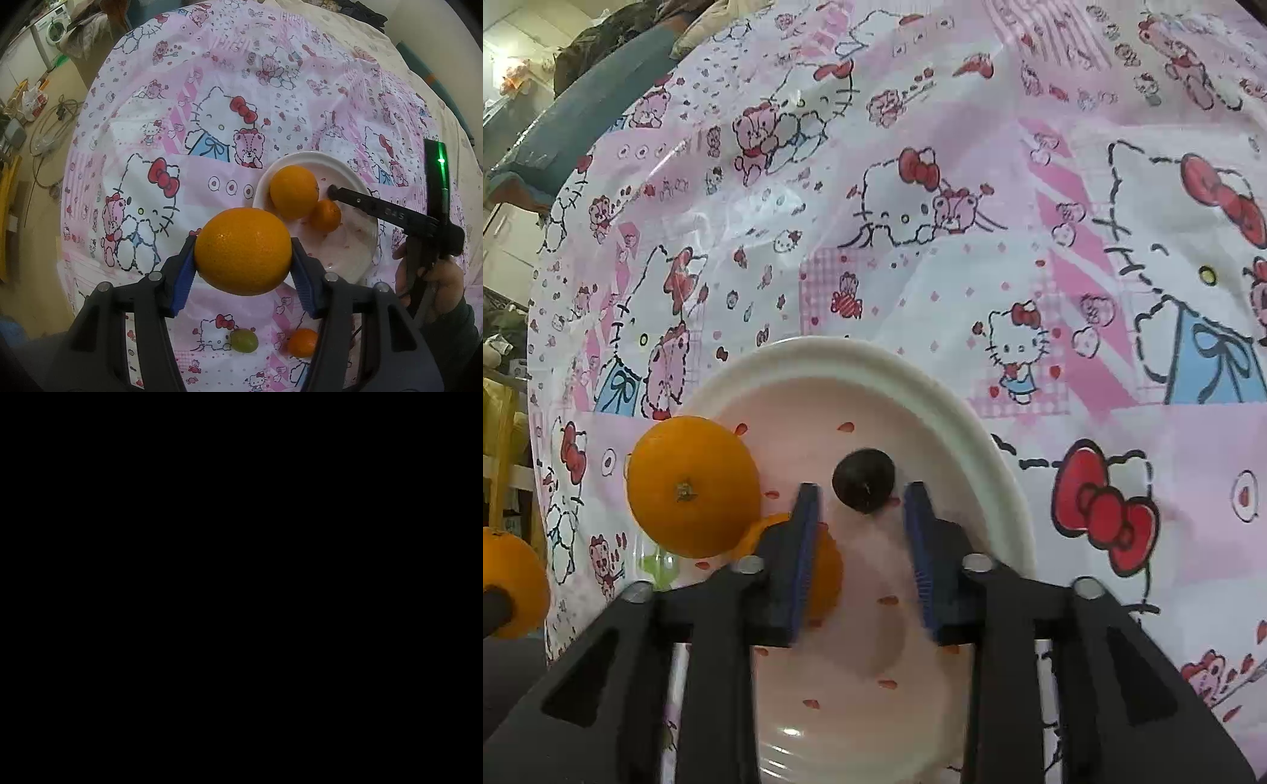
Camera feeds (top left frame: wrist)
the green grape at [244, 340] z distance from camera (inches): 6.2
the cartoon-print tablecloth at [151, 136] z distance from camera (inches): 8.2
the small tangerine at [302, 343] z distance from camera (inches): 6.2
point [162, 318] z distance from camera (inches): 2.2
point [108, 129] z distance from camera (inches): 8.0
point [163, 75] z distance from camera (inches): 9.2
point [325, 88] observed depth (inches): 12.5
